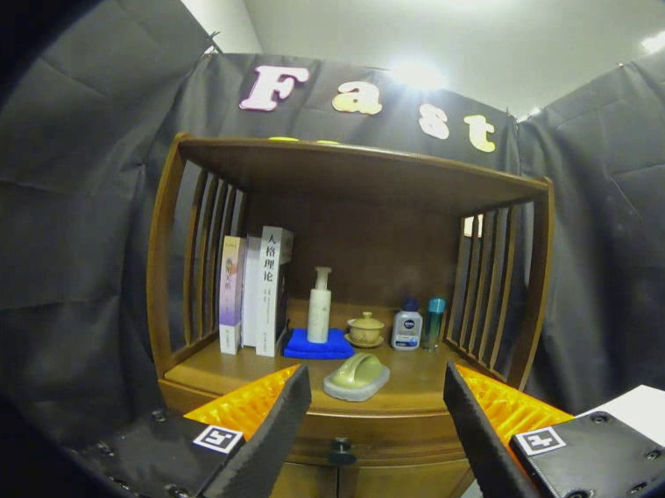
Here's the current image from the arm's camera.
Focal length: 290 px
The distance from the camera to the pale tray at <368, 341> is 22.3 in.
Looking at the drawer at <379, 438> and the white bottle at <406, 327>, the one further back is the white bottle.
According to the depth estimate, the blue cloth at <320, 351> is 19.8 in from the camera.
